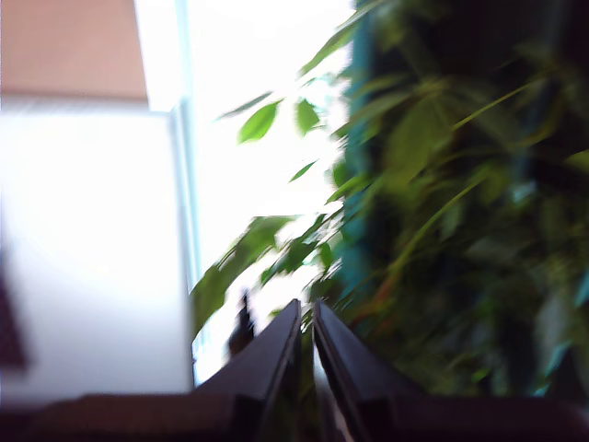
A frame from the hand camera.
The spot at pixel (351, 354): less than 5 inches from camera?
Yes.
depth of the spot at pixel (478, 87)
(in inches) Use a full sentence.
The distance between the lens and the spot at pixel (478, 87) is 15.8 inches.
The spot at pixel (335, 194) vs the spot at pixel (176, 261), which is nearer the lens? Use a full sentence.
When the spot at pixel (335, 194) and the spot at pixel (176, 261) are compared by distance to the camera, the closer is the spot at pixel (176, 261).
Measure the straight-line distance from the spot at pixel (335, 194) to the spot at pixel (261, 63). (in inches) Use a full sentence.
The distance separating the spot at pixel (335, 194) and the spot at pixel (261, 63) is roughly 6.5 inches.
If you measured straight from the spot at pixel (351, 354) to the spot at pixel (478, 87) with a ruler, what would you get? (in inches) Use a full sentence.
The spot at pixel (351, 354) and the spot at pixel (478, 87) are 14.9 inches apart.
What's the distance to the spot at pixel (511, 123) from the camera position? (in inches) Use a full sentence.
From the look of it, the spot at pixel (511, 123) is 15.8 inches from the camera.
